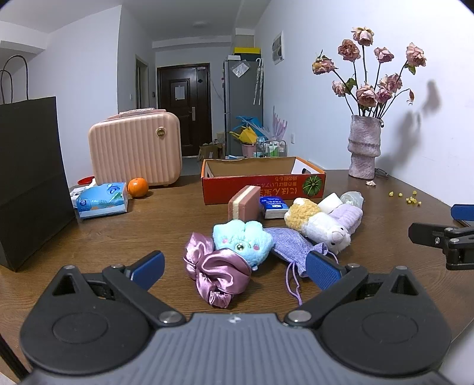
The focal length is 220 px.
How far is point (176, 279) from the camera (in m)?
0.304
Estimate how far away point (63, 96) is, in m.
2.128
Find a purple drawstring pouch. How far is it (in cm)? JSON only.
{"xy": [292, 249], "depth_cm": 31.1}
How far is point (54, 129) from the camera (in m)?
0.377
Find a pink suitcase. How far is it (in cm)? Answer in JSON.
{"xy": [135, 150], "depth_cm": 62.3}
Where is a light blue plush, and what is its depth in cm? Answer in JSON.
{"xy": [241, 240], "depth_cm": 31.3}
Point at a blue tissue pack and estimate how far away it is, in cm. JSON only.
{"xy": [274, 206], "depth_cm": 47.5}
